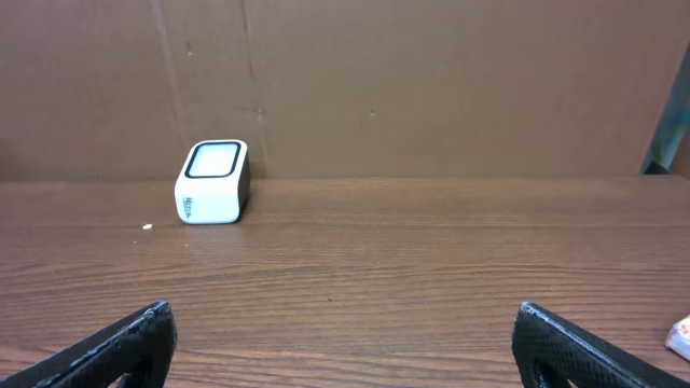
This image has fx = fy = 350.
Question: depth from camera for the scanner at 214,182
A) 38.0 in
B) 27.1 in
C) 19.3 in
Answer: C

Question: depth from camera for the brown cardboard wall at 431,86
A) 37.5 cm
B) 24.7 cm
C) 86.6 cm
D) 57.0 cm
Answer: D

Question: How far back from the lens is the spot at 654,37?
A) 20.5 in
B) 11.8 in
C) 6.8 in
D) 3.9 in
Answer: A

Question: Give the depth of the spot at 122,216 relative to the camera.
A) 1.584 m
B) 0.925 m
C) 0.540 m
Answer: C

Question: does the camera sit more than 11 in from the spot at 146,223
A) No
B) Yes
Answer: B

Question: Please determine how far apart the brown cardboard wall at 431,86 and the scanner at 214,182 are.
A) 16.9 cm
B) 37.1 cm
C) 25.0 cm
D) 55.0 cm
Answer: B

